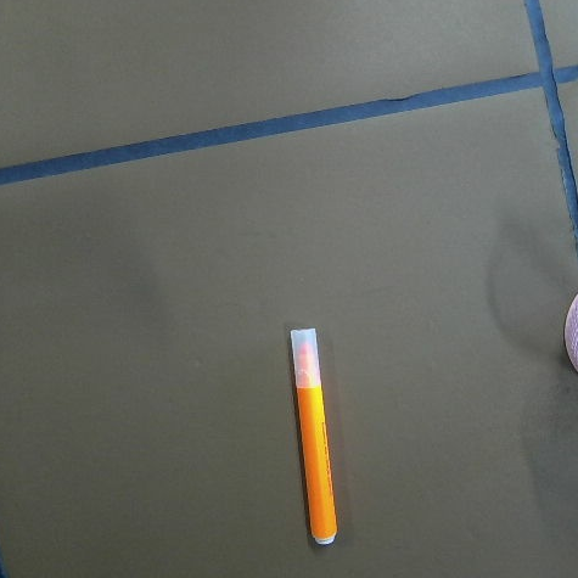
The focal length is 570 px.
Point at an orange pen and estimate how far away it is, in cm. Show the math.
Position in the image: (304, 340)
Edge pixels: (303, 330), (325, 544)
Apparent size = sqrt((325 - 303)**2 + (544 - 330)**2) = 215 px
Real size ~ 13.3 cm
Distance from the camera = focal length * real size / apparent size = 570 * 13.3 / 215 = 35.3 cm
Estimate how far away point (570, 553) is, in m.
0.371
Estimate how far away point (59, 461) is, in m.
0.344
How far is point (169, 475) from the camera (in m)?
0.350
